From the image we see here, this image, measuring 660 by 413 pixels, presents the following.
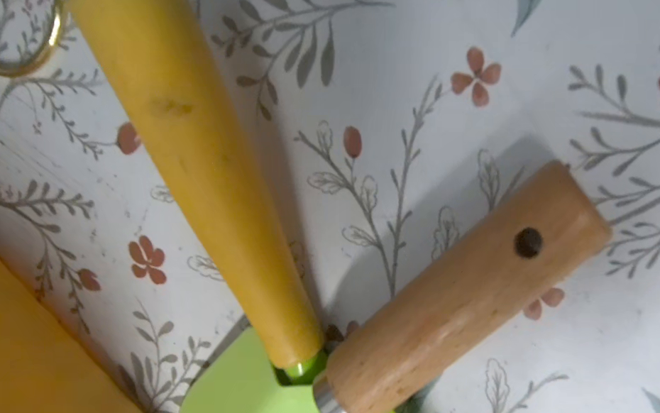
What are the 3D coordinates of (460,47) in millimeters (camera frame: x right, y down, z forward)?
(34, -38, 123)

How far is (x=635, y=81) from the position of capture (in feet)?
0.337

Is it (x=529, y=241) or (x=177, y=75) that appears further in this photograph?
(x=177, y=75)

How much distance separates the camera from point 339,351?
0.429 ft

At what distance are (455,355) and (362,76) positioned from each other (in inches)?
2.94

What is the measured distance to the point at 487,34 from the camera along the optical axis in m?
0.120

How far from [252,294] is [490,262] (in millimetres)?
69

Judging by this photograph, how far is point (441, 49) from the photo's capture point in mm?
126

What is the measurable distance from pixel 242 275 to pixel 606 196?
0.099 m

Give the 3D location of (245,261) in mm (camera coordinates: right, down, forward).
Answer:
(-21, 15, 138)

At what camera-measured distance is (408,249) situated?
0.451 ft

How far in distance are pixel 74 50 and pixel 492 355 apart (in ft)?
0.534

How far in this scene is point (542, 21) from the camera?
0.369 ft

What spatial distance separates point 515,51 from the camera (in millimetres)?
116

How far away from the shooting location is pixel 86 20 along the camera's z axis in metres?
0.131

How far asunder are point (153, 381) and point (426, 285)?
128 millimetres

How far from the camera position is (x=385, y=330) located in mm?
121

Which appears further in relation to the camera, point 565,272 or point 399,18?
point 399,18

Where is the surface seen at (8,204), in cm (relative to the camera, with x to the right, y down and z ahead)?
(-11.7, 0.2, 21.7)

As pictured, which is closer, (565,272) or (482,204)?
(565,272)

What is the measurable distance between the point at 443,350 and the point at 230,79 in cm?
9.9
